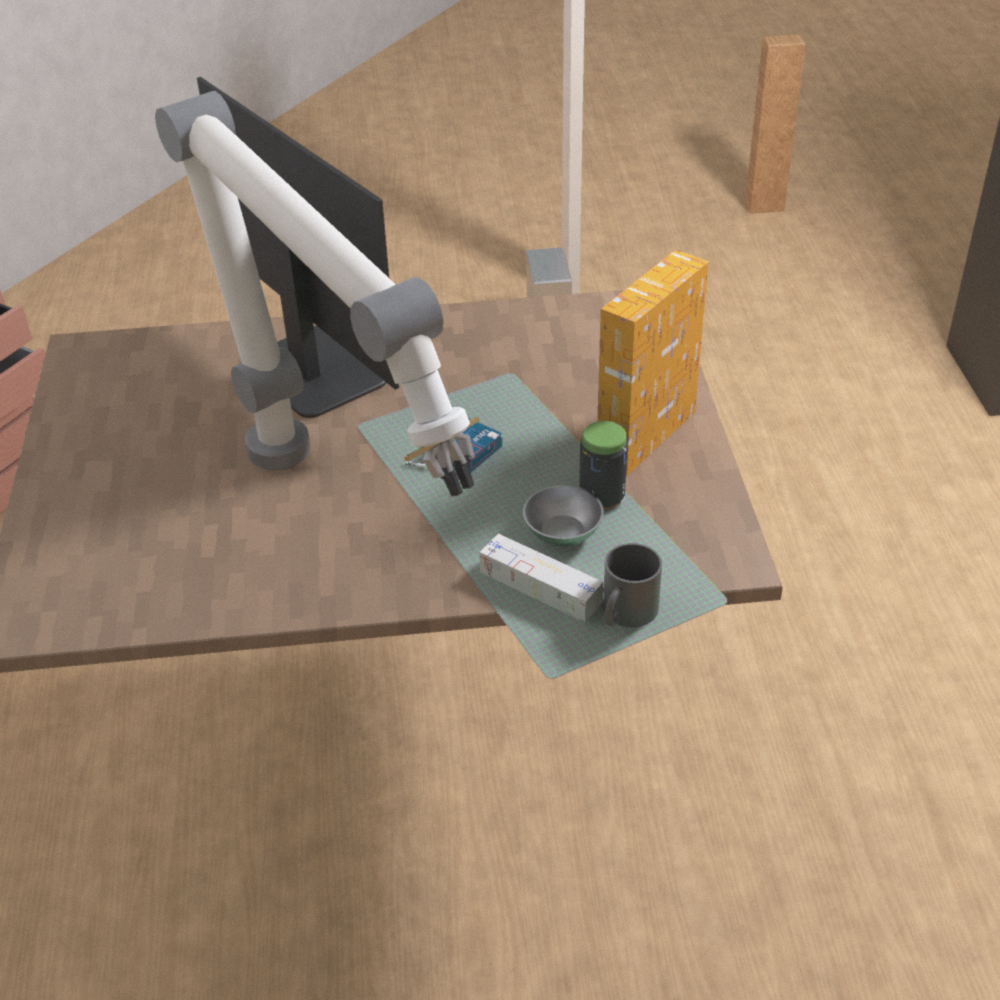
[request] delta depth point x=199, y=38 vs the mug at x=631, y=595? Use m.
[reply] around 2.60 meters
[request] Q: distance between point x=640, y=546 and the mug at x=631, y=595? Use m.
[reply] around 0.08 meters
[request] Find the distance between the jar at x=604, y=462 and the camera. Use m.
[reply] around 1.96 meters
